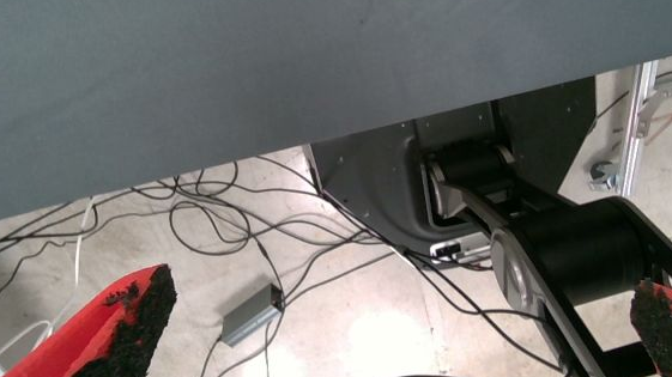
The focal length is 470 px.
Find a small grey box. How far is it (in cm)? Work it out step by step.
Location: (261, 306)
Opposite edges: (221, 335), (282, 293)
Span in pixels = sqrt((282 - 221)^2 + (335 - 293)^2) = 74 px
Physical span ≈ 23.5 cm
Depth = focal length * physical span / span in pixels = 470 * 23.5 / 74 = 149.3 cm
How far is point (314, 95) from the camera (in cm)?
28.2
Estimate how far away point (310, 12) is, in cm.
25.9
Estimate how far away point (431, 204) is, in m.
1.02
